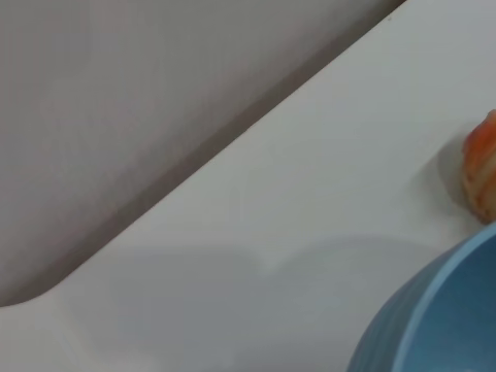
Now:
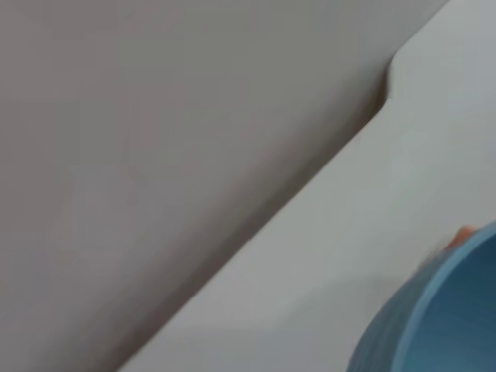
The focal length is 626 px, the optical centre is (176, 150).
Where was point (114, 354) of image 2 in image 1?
[119, 213]
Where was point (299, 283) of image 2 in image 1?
[317, 156]
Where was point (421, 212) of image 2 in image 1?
[449, 96]
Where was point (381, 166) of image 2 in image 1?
[411, 48]
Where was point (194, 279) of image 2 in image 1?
[204, 149]
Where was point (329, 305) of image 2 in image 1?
[347, 178]
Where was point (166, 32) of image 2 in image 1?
out of view
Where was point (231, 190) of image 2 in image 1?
[255, 57]
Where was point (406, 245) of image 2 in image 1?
[431, 127]
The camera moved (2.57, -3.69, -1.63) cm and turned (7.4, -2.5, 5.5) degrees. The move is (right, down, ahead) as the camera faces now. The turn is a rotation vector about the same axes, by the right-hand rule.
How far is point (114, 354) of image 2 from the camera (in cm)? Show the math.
In image 1: (119, 213)
Lens distortion: small
Without the rotation = (119, 213) rotated by (-7.4, 2.5, -5.5) degrees = (156, 300)
Shift in y = 300 − 354 = -54 px
Pixels from centre = 300 − 150 = 150 px
Depth = (focal length × move down − pixels from centre × move ahead) / shift = (626 × (-3.69) − 150 × (-1.63)) / (-54) = (-2309.94 − (-244.5)) / (-54) = -2065.44 / (-54) = 38.2 cm
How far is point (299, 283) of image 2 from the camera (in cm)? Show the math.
In image 1: (317, 156)
Lens distortion: small
Without the rotation = (317, 156) rotated by (-7.4, 2.5, -5.5) degrees = (351, 223)
Shift in y = 223 − 283 = -60 px
Pixels from centre = 223 − 150 = 73 px
Depth = (focal length × move down − pixels from centre × move ahead) / shift = (626 × (-3.69) − 73 × (-1.63)) / (-60) = (-2309.94 − (-118.99)) / (-60) = -2190.95 / (-60) = 36.5 cm
